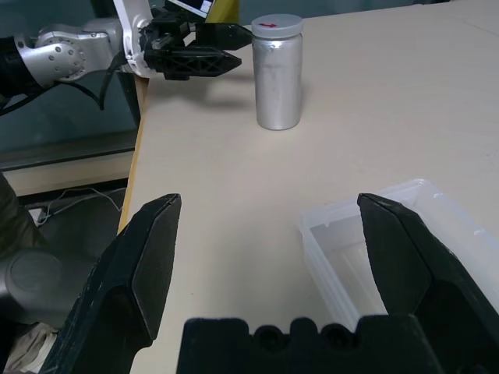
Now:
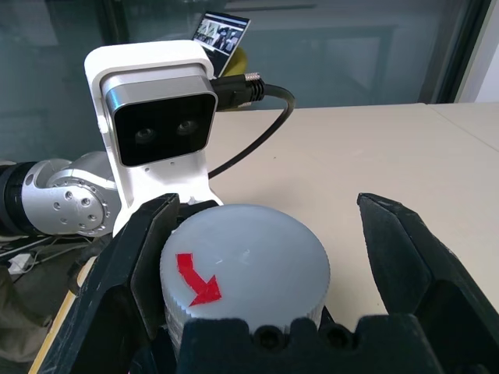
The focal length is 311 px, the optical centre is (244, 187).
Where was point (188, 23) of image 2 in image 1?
out of view
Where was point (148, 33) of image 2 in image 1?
out of view
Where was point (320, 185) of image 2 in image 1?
[334, 74]
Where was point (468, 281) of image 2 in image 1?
on the gripper
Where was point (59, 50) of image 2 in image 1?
out of view
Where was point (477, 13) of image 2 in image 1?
out of view
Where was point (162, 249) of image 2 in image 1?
on the gripper
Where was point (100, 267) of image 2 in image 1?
on the gripper
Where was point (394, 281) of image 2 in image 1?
on the gripper
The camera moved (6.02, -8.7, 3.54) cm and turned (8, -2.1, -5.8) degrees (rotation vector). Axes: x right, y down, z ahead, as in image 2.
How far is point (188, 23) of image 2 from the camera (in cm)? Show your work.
Match in image 1: out of view, so can't triangulate
Depth by eye: about 102.6 cm
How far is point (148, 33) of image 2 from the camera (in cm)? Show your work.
Match in image 1: out of view, so can't triangulate
Depth by eye: about 103.1 cm
